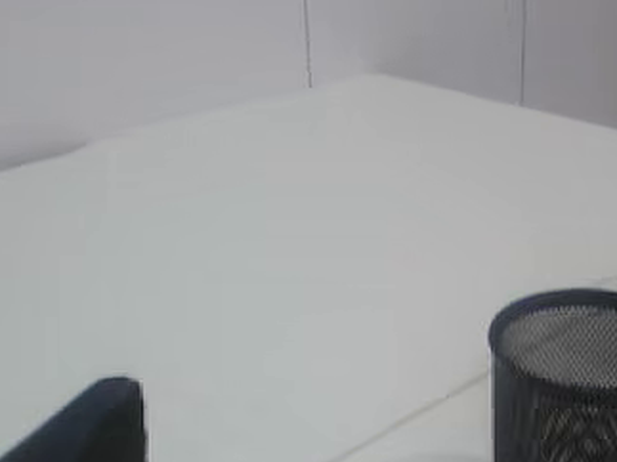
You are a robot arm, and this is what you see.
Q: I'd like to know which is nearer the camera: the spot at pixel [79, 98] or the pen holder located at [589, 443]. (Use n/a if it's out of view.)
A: In the comparison between the spot at pixel [79, 98] and the pen holder located at [589, 443], the closer to the camera is the pen holder located at [589, 443].
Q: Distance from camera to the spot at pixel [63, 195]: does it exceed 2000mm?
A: No
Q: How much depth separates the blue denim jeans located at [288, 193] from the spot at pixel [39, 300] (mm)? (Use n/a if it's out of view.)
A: n/a
